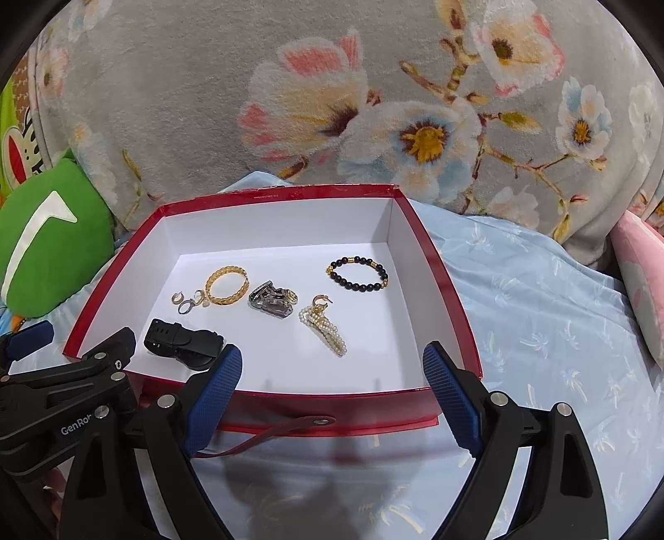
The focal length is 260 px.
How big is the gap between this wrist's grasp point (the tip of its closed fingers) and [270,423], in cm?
8.0

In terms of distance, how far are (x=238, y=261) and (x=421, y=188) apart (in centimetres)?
28.8

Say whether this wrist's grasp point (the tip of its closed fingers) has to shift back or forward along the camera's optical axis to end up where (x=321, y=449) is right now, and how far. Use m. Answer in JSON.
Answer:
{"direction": "forward", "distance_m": 0.028}

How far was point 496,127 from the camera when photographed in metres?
0.271

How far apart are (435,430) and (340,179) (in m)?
0.342

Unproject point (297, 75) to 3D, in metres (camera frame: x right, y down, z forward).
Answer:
(-0.046, -0.254, 0.242)

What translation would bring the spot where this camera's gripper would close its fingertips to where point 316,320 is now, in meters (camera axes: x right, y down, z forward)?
(-0.019, 0.003, 0.119)

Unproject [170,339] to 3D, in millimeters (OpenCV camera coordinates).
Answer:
(-158, 58, 205)

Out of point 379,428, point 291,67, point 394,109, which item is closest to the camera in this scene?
point 379,428

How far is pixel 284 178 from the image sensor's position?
35.7cm

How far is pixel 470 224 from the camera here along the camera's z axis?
13.25 inches

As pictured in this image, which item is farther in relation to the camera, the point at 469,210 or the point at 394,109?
the point at 469,210

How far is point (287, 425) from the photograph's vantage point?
0.485ft

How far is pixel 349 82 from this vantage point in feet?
0.824

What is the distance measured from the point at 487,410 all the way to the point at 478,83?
0.374 m

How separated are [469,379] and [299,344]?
176 millimetres

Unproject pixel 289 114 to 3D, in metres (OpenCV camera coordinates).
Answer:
(-0.059, -0.217, 0.284)

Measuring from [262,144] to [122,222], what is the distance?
0.342m

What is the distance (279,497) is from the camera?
123 mm

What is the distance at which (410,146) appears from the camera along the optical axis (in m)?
0.313

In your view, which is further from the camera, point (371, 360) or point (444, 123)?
point (444, 123)

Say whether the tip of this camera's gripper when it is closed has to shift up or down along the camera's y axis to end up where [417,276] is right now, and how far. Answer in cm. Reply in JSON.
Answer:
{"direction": "up", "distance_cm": 3.9}

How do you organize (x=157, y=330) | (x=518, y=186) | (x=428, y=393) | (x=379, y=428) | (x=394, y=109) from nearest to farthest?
(x=428, y=393) < (x=379, y=428) < (x=157, y=330) < (x=394, y=109) < (x=518, y=186)

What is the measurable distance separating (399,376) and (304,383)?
3.21 inches

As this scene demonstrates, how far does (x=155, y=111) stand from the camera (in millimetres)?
250

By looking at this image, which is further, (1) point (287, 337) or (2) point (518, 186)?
(2) point (518, 186)

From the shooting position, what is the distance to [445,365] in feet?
0.289
